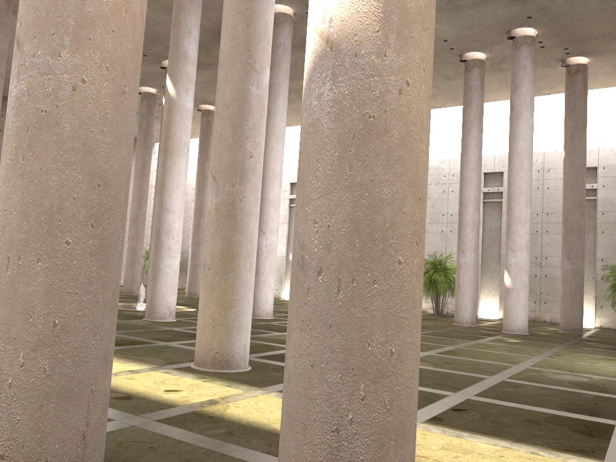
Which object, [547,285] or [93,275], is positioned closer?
[93,275]

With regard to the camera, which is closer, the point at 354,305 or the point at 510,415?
the point at 354,305

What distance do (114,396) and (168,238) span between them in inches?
352

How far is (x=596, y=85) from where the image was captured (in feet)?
76.0

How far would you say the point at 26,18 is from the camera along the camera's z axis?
11.0ft

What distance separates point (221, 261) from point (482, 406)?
12.9 ft

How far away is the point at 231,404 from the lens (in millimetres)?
5705

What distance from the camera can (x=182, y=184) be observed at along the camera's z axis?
48.2 feet

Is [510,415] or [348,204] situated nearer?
[348,204]

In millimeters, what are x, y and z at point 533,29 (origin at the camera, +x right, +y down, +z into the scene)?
(7987, -7134, 18913)

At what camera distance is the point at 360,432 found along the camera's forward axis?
2.78 meters

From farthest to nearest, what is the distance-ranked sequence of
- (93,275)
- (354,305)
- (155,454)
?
(155,454), (93,275), (354,305)

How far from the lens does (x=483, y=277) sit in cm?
2703

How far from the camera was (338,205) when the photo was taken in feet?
9.56

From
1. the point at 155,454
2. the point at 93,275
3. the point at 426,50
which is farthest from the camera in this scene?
the point at 155,454

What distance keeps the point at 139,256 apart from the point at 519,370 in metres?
21.0

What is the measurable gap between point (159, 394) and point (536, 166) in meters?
24.3

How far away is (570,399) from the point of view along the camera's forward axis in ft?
23.7

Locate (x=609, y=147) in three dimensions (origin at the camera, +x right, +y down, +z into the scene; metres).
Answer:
(13.79, -3.81, 24.39)

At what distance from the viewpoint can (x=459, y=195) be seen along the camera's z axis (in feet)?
67.6

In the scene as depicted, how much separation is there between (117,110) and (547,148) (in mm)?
26006

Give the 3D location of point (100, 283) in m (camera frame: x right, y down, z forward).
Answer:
(-1.31, 0.33, 3.37)

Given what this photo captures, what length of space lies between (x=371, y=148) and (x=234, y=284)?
510cm
